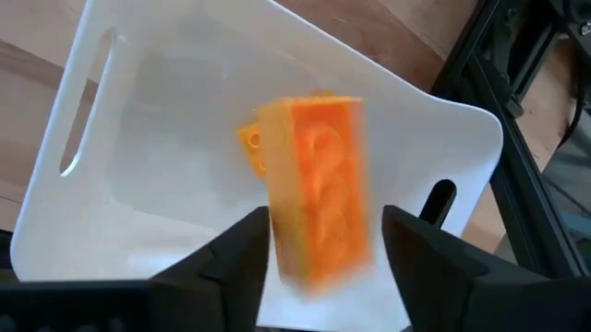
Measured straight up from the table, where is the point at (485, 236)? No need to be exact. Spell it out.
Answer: Zero centimetres
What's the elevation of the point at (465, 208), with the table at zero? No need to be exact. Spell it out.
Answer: Seven centimetres
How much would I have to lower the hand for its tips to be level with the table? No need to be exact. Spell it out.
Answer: Ten centimetres
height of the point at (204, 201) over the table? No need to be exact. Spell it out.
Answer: Zero centimetres
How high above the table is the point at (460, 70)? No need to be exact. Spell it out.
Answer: Two centimetres
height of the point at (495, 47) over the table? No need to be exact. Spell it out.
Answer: Three centimetres
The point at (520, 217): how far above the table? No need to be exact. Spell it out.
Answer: Ten centimetres
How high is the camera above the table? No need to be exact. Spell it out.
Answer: Nineteen centimetres
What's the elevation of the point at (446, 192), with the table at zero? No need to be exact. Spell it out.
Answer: Six centimetres
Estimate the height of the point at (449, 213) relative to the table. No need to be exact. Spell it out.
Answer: Six centimetres
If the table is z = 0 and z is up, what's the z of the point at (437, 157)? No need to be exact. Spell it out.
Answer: Four centimetres
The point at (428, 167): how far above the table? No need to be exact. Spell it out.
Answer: Three centimetres
